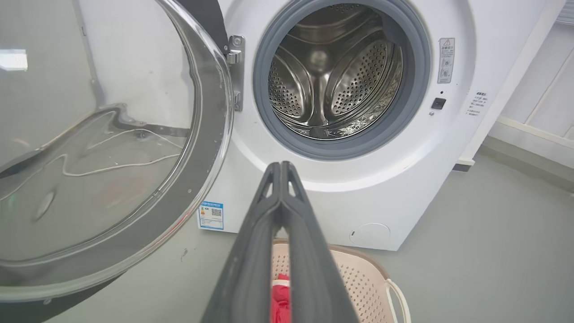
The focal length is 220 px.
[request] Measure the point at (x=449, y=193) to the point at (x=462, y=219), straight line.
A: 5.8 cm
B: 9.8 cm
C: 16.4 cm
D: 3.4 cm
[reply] C
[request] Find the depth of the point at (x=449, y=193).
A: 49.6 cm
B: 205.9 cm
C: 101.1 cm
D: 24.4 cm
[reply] C
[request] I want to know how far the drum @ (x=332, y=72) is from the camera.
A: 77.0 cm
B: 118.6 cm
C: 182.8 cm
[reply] A
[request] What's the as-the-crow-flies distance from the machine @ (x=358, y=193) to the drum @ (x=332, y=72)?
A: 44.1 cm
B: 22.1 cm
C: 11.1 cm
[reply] A
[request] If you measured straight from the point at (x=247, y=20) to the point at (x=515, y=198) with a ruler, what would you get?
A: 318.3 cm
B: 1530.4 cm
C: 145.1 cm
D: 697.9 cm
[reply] C
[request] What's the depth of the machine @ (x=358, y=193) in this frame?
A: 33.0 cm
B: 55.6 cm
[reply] B
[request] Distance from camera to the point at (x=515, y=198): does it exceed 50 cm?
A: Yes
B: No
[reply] A
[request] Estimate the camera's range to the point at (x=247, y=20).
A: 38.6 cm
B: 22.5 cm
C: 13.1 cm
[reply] A
